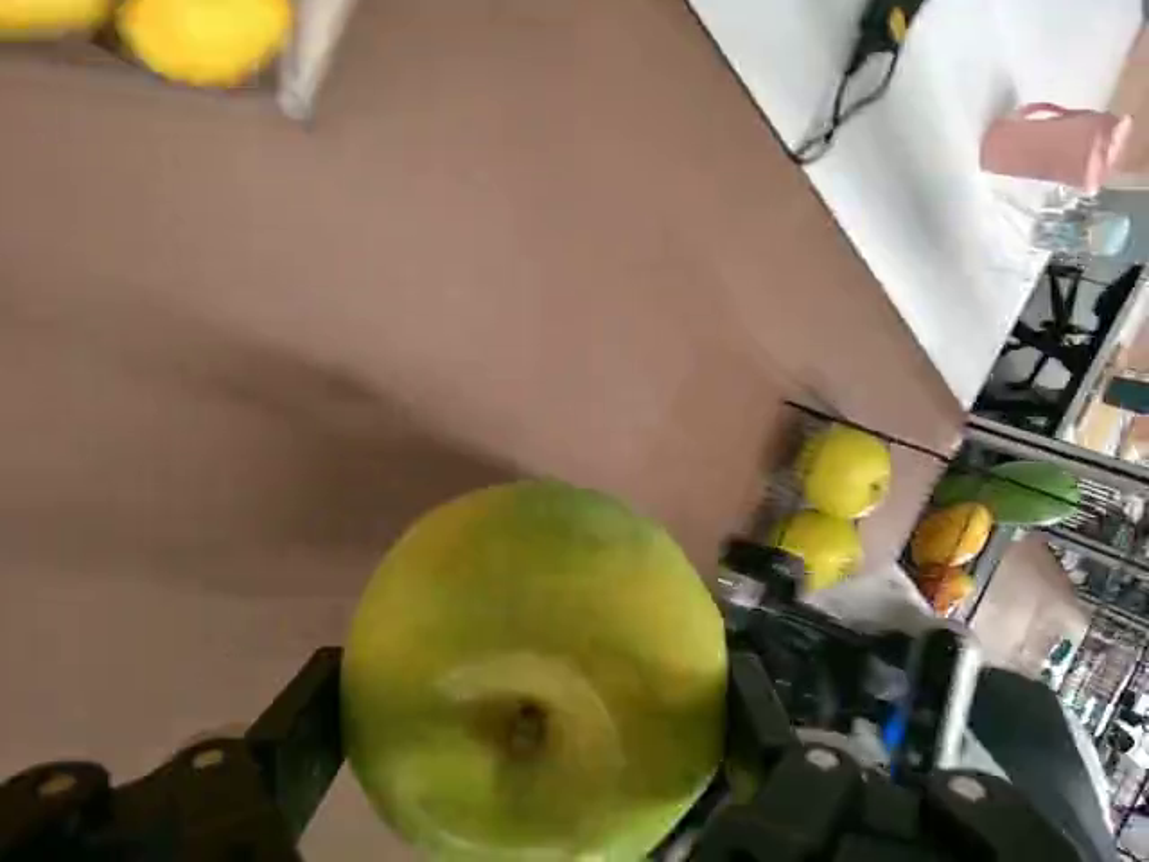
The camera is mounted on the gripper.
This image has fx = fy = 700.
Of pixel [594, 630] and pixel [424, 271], pixel [594, 630] is higher.
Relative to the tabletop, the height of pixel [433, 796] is 0.372 meters.
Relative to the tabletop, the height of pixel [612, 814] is 0.394 meters.
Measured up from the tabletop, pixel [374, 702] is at 0.359 meters.
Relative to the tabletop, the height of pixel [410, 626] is 0.359 meters.
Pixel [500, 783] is 0.378 meters above the tabletop.
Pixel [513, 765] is 0.378 meters above the tabletop.
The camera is 0.454 meters above the tabletop.
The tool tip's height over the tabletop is 0.356 meters.
